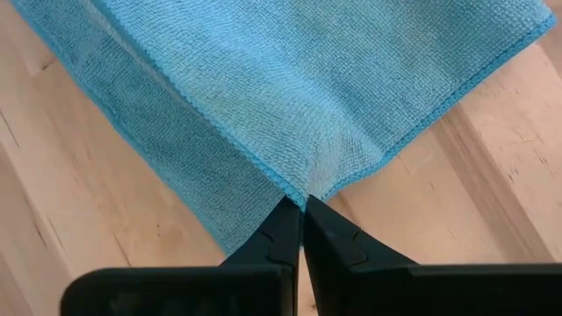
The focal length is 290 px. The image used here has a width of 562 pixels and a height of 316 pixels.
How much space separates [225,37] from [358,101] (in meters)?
0.078

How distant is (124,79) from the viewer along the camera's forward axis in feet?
0.561

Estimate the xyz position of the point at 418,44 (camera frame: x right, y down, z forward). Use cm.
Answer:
(7.0, -5.7, 14.5)

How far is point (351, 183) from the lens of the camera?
14.8 centimetres

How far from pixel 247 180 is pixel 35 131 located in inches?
6.05

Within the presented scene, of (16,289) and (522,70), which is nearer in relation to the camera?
(522,70)

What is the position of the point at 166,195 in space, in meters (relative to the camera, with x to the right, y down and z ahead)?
(-0.071, 0.024, 0.179)

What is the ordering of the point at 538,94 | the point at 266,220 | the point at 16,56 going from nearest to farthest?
the point at 266,220, the point at 538,94, the point at 16,56

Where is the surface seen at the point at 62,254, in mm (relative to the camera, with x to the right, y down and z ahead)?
(-150, 68, 195)

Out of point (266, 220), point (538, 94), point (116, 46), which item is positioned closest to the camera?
point (266, 220)

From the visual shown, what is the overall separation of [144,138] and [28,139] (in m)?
0.093

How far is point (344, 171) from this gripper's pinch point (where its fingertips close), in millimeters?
44

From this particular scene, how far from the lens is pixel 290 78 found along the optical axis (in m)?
0.150

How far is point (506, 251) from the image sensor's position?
0.147 m

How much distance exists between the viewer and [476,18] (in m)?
0.136

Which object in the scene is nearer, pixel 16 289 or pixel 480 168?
pixel 480 168

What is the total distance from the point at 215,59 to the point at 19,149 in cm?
16.3

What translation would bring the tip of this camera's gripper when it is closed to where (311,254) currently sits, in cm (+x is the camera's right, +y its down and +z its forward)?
(-0.1, 1.2, -2.1)

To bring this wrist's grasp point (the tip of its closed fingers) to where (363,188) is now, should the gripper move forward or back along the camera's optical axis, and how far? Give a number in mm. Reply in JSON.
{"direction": "forward", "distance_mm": 49}

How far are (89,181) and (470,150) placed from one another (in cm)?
23.0

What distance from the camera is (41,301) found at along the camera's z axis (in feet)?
0.656

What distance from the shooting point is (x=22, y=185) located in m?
0.197

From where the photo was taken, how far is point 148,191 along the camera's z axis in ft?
0.593

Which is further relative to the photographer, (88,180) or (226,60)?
(88,180)

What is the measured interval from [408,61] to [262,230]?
0.121m

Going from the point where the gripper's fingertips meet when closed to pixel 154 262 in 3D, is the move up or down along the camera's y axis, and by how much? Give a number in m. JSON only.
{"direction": "down", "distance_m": 0.050}

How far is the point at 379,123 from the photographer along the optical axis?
149mm
